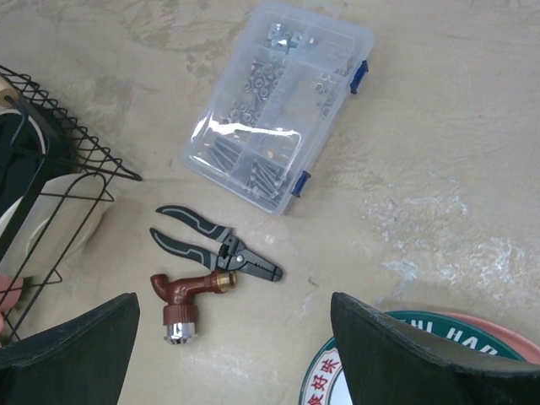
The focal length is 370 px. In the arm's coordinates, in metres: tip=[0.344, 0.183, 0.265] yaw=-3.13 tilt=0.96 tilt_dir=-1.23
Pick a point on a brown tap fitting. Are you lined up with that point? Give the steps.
Brown tap fitting: pixel (177, 291)
Spot straight below the gripper: (334, 277)
Offset right in the image ≈ -0.173 m
Offset up in the image ≈ -0.016 m
Image right, in the arm's axes = (cos(yaw), sin(yaw)) = (cos(-3.13), sin(-3.13)) = (-1.000, -0.012)
Image up, in the arm's axes = (-sin(yaw), cos(yaw)) = (0.012, -1.000)
Move = offset right × image right + offset up × image up = -0.173 × (-1.000, -0.012) + (-0.016) × (0.012, -1.000) = (0.173, 0.018) m
New position = tip + move = (0.344, 0.183) + (0.173, 0.018) = (0.517, 0.201) m
Distance to move = √(0.173² + 0.018²) = 0.174 m
Lined up (within 0.02 m)? 0.174 ≥ 0.02, so no
